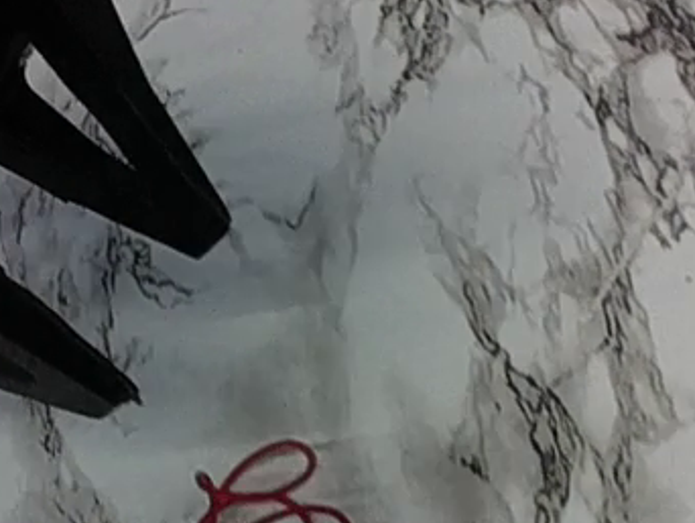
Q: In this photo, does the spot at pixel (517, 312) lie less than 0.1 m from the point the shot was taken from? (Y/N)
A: N
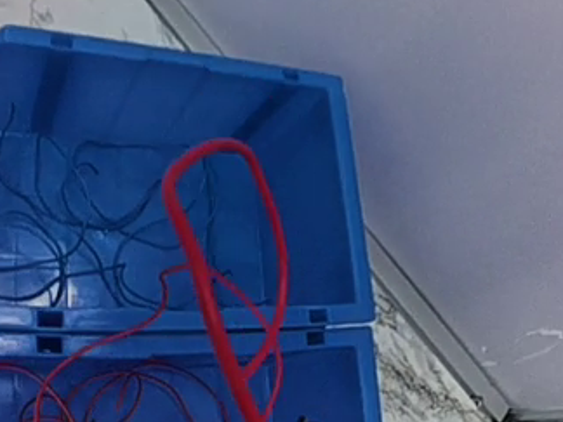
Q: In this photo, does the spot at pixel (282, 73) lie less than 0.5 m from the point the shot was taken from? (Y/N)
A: Y
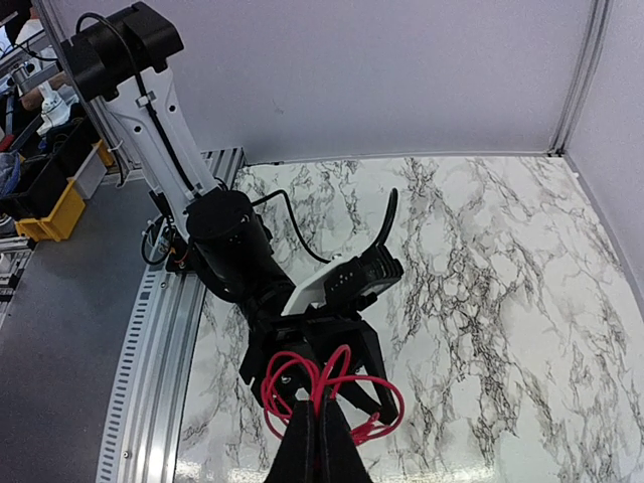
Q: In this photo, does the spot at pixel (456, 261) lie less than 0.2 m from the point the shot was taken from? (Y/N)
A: N
